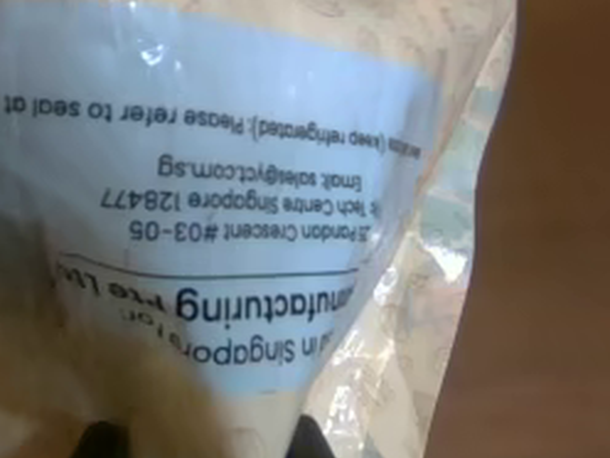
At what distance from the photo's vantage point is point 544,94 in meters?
0.666

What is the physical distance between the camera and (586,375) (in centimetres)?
62.7

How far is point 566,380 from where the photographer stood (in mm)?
620

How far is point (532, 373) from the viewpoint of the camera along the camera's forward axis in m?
0.610

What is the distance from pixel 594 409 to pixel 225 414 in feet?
1.969

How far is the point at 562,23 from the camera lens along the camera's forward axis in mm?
688

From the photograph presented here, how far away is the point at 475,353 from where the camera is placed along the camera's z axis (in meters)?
0.594

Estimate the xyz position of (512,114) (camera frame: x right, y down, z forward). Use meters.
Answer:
(0.158, -0.090, 0.649)

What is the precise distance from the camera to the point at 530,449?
1.956 feet

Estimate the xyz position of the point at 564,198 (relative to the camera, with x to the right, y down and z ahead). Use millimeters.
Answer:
(196, -25, 653)

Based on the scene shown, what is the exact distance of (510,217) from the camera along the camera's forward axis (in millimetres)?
629

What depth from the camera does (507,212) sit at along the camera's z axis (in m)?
0.630

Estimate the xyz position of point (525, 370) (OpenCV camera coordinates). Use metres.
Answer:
(0.153, 0.100, 0.607)

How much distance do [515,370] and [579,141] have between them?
19.5cm
